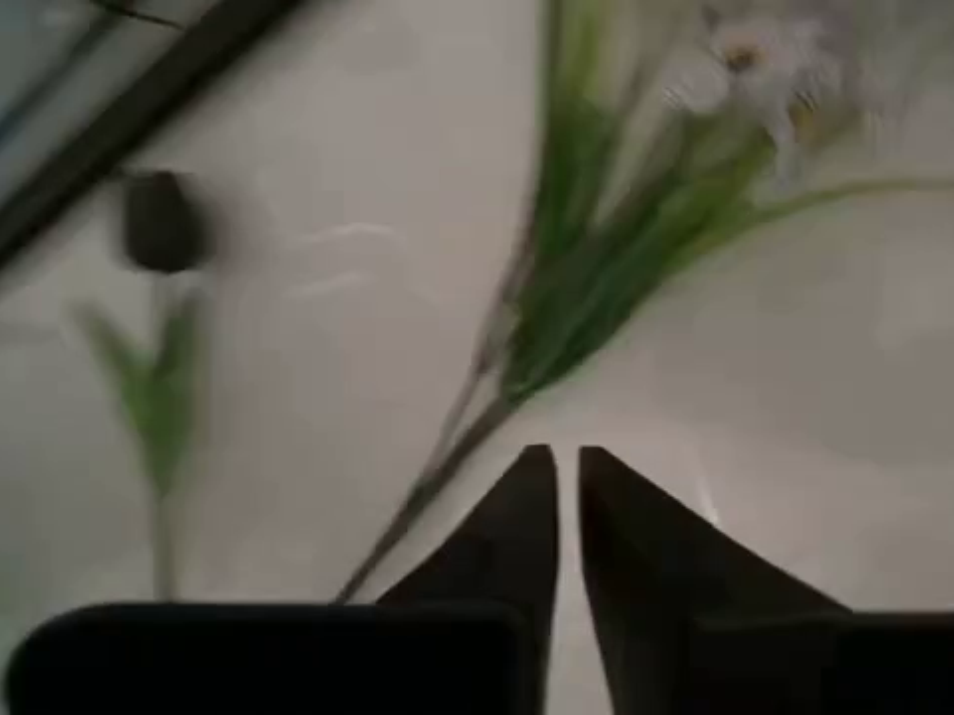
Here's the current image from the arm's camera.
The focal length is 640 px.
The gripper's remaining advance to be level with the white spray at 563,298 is 13.3 centimetres.
